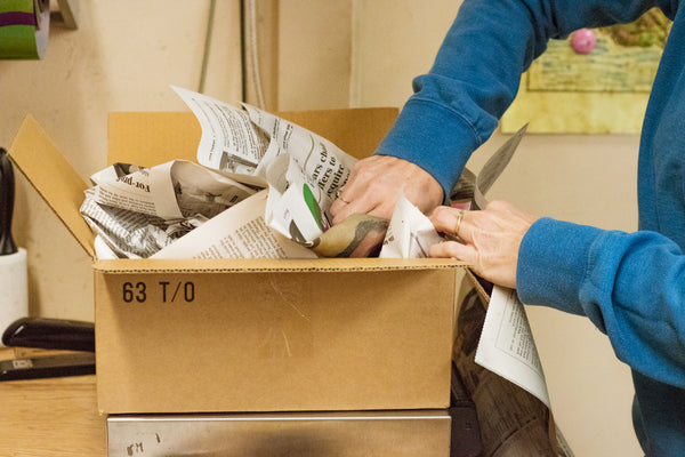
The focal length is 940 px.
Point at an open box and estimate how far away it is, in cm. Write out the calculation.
Location: (252, 301)
Endpoints: (9, 153), (448, 369)
Apparent size = √((448 − 9)² + (369 − 153)²) = 489 px
Real size ≈ 50.5 cm
Distance from the camera = focal length × real size / apparent size = 940 × 50.5 / 489 = 97.1 cm
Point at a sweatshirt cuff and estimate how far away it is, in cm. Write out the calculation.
Location: (432, 141)
Endpoints: (395, 121), (467, 160)
Apparent size = √((467 − 395)² + (160 − 121)²) = 82 px
Real size ≈ 9.9 cm
Distance from the camera = focal length × real size / apparent size = 940 × 9.9 / 82 = 113.5 cm
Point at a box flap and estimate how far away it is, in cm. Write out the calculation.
Location: (275, 265)
Endpoints: (94, 265), (464, 265)
Apparent size = 464 − 94 = 370 px
Real size ≈ 34.9 cm
Distance from the camera = focal length × real size / apparent size = 940 × 34.9 / 370 = 88.7 cm
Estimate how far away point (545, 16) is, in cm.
124.6
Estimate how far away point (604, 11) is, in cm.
121.9
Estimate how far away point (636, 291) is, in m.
0.878
